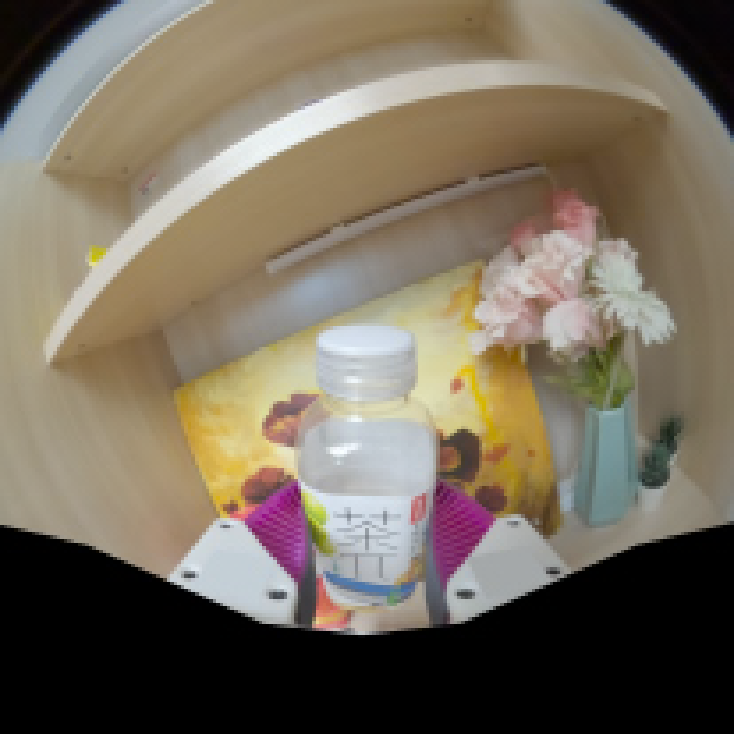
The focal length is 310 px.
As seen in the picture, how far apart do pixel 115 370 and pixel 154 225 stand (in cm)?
29.5

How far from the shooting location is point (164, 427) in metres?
0.397

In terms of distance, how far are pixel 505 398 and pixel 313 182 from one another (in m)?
0.306

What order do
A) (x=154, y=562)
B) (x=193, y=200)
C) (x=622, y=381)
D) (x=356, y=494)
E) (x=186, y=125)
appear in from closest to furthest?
(x=356, y=494) → (x=193, y=200) → (x=622, y=381) → (x=154, y=562) → (x=186, y=125)

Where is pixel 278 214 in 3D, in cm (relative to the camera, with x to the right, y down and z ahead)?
(-7.5, -12.9, 23.3)

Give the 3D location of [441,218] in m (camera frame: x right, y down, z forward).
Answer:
(0.098, -0.193, 0.363)

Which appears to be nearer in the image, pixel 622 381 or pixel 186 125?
pixel 622 381

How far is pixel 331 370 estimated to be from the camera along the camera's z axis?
10.5 cm

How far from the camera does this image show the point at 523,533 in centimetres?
8.6

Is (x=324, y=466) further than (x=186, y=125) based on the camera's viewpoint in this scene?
No

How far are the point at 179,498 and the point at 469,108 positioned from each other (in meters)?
0.555

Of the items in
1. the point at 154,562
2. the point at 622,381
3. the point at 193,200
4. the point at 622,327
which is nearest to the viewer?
the point at 193,200

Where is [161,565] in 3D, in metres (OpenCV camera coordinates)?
(-0.273, 0.272, 0.273)

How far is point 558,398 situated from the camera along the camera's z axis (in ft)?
1.323

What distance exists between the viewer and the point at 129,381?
1.153 ft

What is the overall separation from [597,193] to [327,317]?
0.460 m

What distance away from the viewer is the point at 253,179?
0.154 meters

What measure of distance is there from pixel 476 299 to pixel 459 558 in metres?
0.314

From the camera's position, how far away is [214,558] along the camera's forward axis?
7.4 cm

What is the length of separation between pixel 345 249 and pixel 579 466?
0.434 meters

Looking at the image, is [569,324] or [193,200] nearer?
[193,200]

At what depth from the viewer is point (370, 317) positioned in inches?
14.56

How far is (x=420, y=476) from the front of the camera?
0.346 feet
